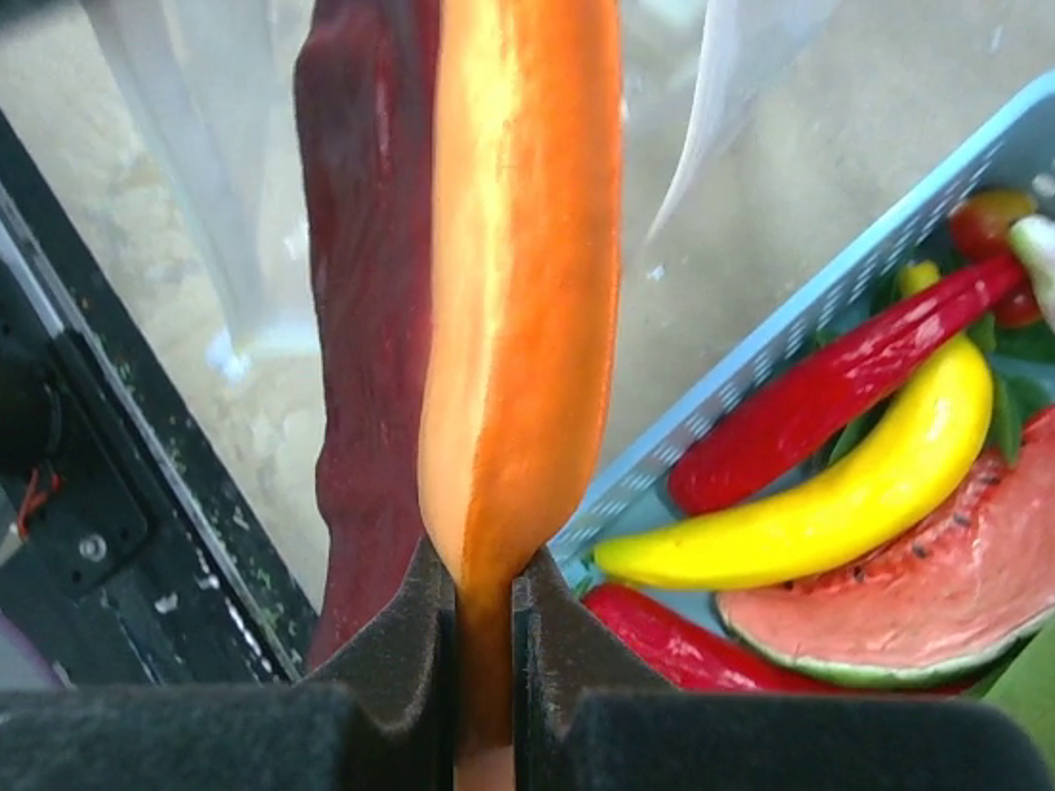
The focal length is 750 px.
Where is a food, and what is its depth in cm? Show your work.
Position in the image: (924, 610)
Endpoints: (915, 527), (989, 659)
Apparent size = sqrt((989 - 915)^2 + (659 - 527)^2) = 151 px
Actual size ≈ 5.1 cm
Distance from the camera = focal length * actual size / apparent size = 750 * 5.1 / 151 = 25.3 cm
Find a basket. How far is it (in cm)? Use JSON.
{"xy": [1034, 144], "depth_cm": 22.6}
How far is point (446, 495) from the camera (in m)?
0.118
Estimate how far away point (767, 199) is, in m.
0.309
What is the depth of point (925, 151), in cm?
29.1
